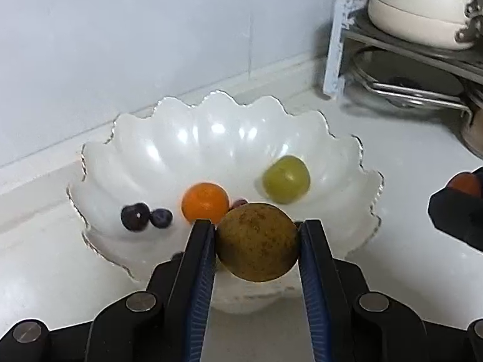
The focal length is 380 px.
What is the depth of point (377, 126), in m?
0.56
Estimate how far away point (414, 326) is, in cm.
6.8
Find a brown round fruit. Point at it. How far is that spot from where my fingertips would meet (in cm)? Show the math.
Where the fingertips would meet: pixel (256, 232), depth ≈ 13.1 cm
Brown round fruit: pixel (255, 236), depth ≈ 11.2 cm
Ahead = object depth − fingertip depth = 11.2 − 13.1 = -1.9 cm
Right of the fingertips ≈ 0.0 cm
Down from the fingertips ≈ -0.4 cm
Total distance = √(ahead² + right² + down²) = √((-1.9)² + 0.0² + (-0.4)²) = 1.9 cm
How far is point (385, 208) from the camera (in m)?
0.41
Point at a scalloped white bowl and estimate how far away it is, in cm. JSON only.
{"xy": [221, 140], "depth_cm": 45.0}
